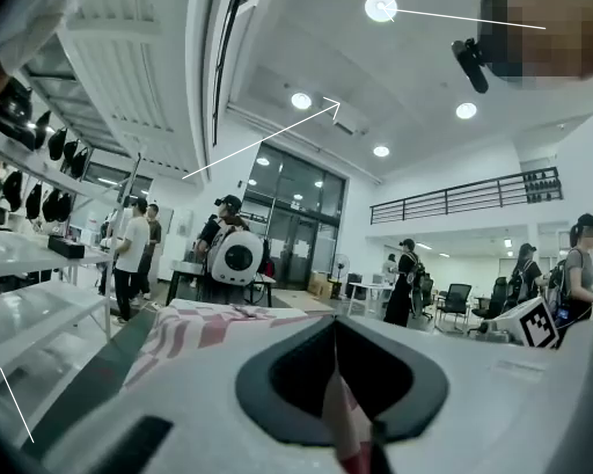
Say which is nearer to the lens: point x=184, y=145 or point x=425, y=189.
point x=184, y=145
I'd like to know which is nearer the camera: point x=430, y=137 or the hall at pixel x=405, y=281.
the hall at pixel x=405, y=281
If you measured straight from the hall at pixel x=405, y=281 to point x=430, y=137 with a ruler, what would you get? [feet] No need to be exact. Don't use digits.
sixteen feet
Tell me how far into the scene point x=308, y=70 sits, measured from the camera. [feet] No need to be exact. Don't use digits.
eleven feet
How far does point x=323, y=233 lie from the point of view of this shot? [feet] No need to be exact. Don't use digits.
nineteen feet
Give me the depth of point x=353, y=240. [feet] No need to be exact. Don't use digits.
twenty feet
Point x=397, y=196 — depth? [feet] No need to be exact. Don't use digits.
eighteen feet
